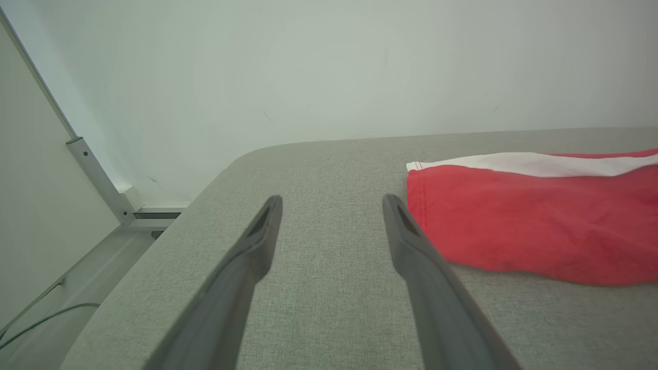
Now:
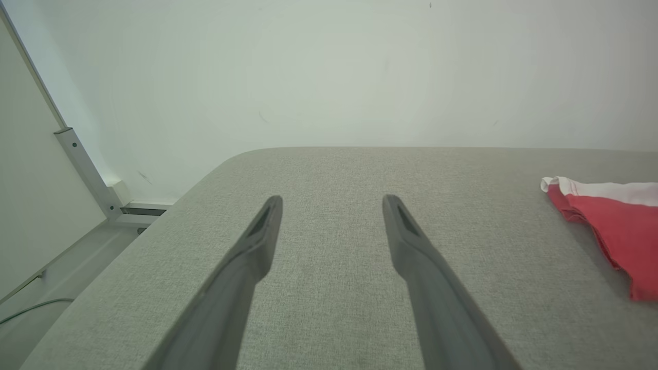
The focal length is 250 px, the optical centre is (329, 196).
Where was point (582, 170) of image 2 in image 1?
[587, 148]
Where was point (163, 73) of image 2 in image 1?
[168, 78]
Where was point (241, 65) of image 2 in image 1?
[244, 65]
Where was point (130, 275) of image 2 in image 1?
[159, 270]
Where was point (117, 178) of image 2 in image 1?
[128, 184]
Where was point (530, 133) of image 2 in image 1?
[534, 115]
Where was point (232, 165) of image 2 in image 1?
[243, 163]
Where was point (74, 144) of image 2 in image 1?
[85, 153]
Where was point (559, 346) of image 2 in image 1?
[573, 310]
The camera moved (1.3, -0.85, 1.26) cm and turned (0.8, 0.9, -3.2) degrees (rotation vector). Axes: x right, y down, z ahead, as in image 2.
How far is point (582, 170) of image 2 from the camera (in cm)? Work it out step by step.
In image 1: (587, 148)
Lens distortion: too large to triangulate
Depth by eye ≈ 36.4 cm
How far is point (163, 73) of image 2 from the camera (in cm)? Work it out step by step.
In image 1: (168, 78)
Lens distortion: small
With the camera's turn undone = (168, 78) rotated by (-0.8, -0.9, 3.2) degrees = (170, 72)
Disparity in x = 170 − 163 = 7 px, too small to triangulate
Depth by eye ≈ 67.4 cm
